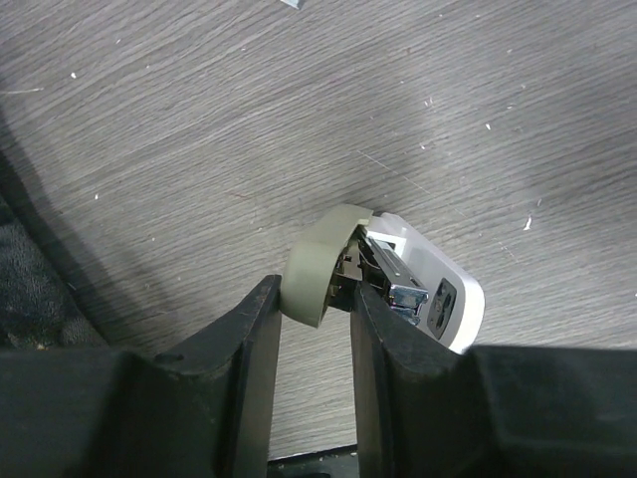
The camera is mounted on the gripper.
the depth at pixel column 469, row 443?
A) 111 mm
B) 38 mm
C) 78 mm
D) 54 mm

B)

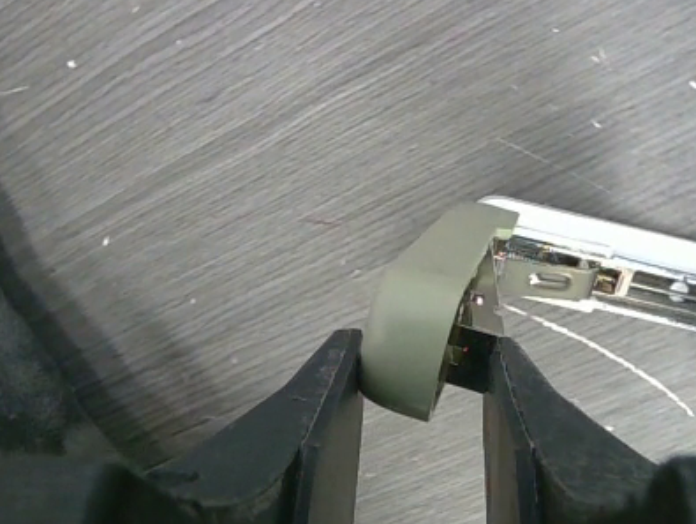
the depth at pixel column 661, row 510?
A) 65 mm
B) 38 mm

B)

